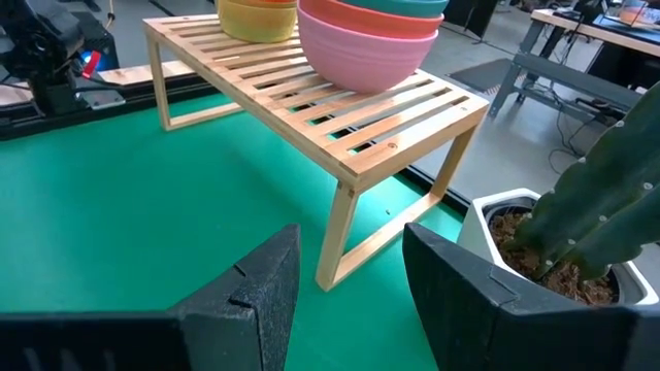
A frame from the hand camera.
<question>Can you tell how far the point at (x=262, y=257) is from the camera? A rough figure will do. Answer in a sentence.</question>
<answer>The point at (x=262, y=257) sits 8 cm from the camera.</answer>
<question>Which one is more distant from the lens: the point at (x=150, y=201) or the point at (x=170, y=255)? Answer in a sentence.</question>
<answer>Of the pair the point at (x=150, y=201) and the point at (x=170, y=255), the one farther out is the point at (x=150, y=201).</answer>
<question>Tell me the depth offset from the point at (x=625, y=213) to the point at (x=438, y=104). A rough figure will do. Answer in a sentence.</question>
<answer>In this image, the point at (x=438, y=104) is behind the point at (x=625, y=213) by roughly 18 cm.</answer>
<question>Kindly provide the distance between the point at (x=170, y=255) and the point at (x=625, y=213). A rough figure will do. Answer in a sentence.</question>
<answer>The estimated distance from the point at (x=625, y=213) to the point at (x=170, y=255) is 42 cm.</answer>
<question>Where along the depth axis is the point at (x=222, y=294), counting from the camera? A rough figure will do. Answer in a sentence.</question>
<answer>The point at (x=222, y=294) sits 6 cm from the camera.</answer>
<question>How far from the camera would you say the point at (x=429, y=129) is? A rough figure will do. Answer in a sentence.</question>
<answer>The point at (x=429, y=129) sits 34 cm from the camera.</answer>
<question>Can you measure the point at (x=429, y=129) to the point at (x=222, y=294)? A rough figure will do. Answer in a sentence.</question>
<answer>A straight line from the point at (x=429, y=129) to the point at (x=222, y=294) would be 32 cm long.</answer>
